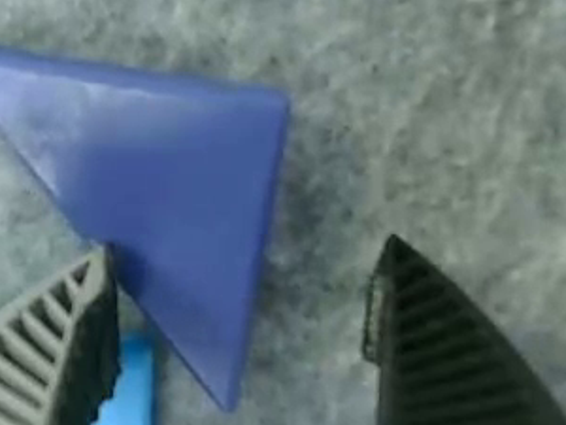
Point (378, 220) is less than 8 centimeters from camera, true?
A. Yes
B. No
B. No
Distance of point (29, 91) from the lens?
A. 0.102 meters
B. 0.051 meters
A. 0.102 meters
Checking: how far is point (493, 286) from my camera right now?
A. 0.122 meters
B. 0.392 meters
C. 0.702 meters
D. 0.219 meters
A. 0.122 meters
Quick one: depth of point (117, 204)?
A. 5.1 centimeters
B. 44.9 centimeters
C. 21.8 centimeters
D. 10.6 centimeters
D. 10.6 centimeters
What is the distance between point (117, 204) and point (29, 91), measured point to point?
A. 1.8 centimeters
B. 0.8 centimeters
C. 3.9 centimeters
A. 1.8 centimeters
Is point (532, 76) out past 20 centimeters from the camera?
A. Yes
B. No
B. No
